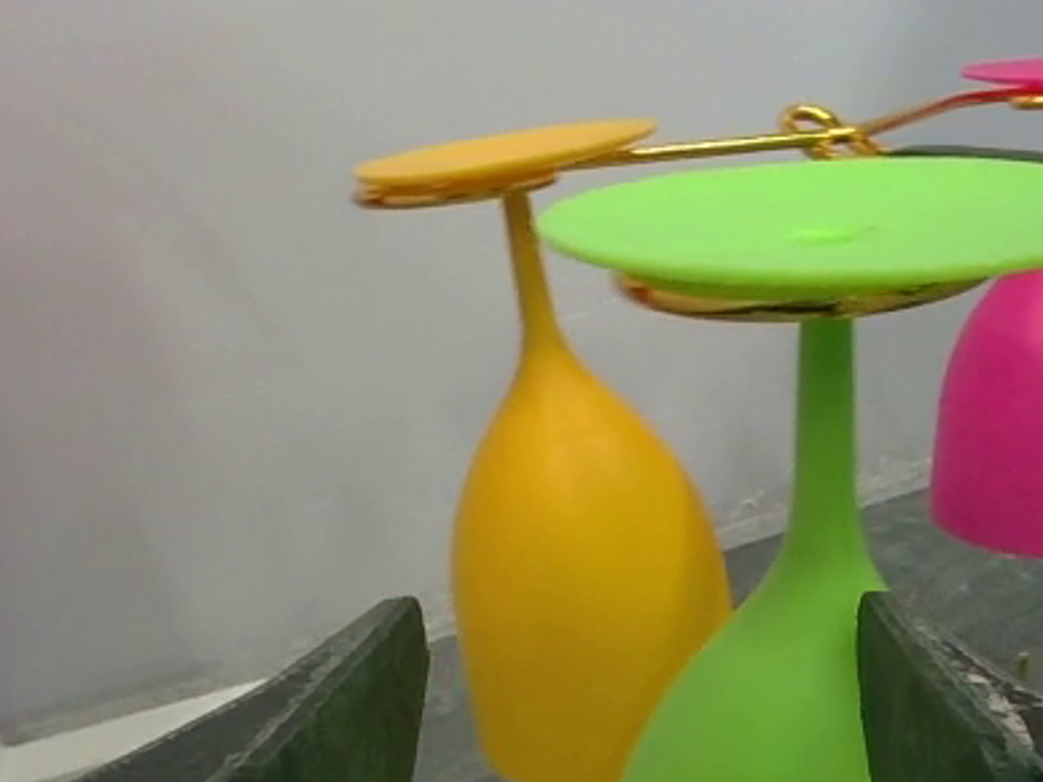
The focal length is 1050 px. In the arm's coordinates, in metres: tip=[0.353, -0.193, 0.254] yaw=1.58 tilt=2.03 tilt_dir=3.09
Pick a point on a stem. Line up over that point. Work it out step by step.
Stem: pixel (541, 334)
Where the gripper would land: (660, 755)
Gap right in the image: about -0.026 m
Gap up in the image: about 0.138 m
Image right, in the arm's axes = (cos(yaw), sin(yaw)) = (cos(1.58), sin(1.58)) = (-0.009, 1.000)
Image up, in the arm's axes = (-sin(yaw), cos(yaw)) = (-1.000, -0.009)
Move = gap right * image right + gap up * image up = -0.026 * (-0.009, 1.000) + 0.138 * (-1.000, -0.009) = (-0.138, -0.027) m
Target = tip + move = (0.353, -0.193) + (-0.138, -0.027) = (0.215, -0.220) m
Length of the move = sqrt((-0.138)^2 + (-0.027)^2) = 0.141 m
Lined up to begin with (within 0.02 m)? 0.141 >= 0.02, so no
